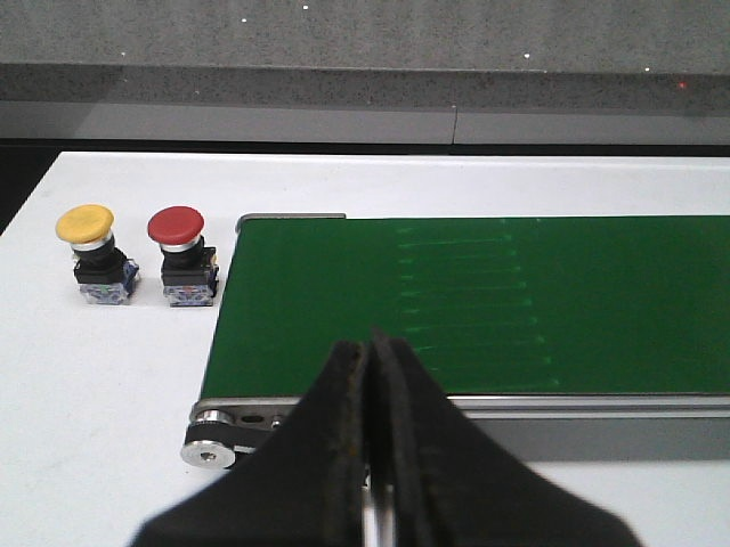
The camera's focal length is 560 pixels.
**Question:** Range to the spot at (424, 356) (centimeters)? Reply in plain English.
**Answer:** Relative to the camera, the spot at (424, 356) sits at a depth of 32.1 cm.

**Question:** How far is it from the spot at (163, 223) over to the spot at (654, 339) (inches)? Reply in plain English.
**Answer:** The distance separating the spot at (163, 223) and the spot at (654, 339) is roughly 12.8 in.

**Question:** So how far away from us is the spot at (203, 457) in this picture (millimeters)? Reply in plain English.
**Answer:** The depth of the spot at (203, 457) is 292 mm.

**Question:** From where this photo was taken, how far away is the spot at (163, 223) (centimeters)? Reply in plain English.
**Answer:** In camera coordinates, the spot at (163, 223) has a depth of 39.7 cm.

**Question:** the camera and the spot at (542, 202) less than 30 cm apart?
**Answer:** No

